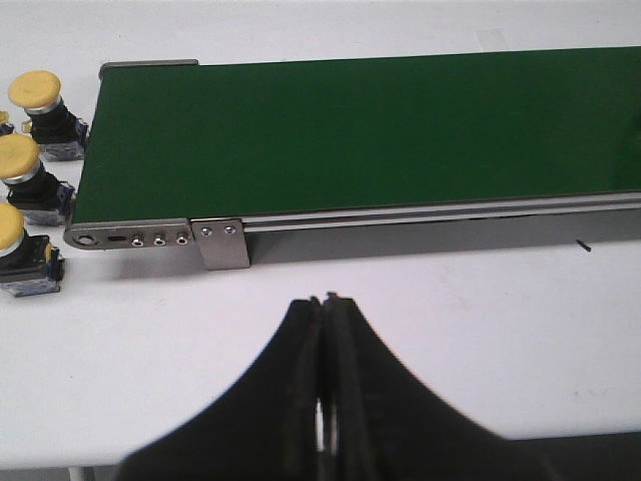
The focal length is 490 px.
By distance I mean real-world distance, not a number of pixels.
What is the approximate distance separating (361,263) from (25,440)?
0.840ft

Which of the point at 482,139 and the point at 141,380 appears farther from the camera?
the point at 482,139

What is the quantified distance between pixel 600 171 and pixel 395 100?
0.157 meters

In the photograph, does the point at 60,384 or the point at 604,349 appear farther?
the point at 604,349

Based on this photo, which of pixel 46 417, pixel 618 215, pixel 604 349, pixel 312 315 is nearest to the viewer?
pixel 312 315

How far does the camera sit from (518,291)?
1.247 feet

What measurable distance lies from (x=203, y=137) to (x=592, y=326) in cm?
31.9

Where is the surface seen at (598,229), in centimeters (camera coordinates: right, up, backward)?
(23.0, -1.0, -41.2)

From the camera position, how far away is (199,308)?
14.41 inches

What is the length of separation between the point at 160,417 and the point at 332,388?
0.271 meters

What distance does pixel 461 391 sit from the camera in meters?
0.339

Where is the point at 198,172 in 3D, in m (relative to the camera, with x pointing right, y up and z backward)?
(-0.086, 0.032, -0.345)

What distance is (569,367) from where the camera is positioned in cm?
35.0

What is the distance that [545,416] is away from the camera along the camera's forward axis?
1.088ft

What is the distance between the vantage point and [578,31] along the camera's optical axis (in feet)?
1.820

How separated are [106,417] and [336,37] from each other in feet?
1.379

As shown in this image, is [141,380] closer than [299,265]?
Yes

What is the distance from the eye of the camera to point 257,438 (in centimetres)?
6.4

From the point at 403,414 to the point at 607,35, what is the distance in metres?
0.617

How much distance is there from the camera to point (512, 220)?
41.4 cm

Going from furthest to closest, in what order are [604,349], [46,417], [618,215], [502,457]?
[618,215], [604,349], [46,417], [502,457]

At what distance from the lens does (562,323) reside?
0.367 m

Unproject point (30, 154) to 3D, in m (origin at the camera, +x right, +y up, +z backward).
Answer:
(-0.202, 0.044, -0.344)
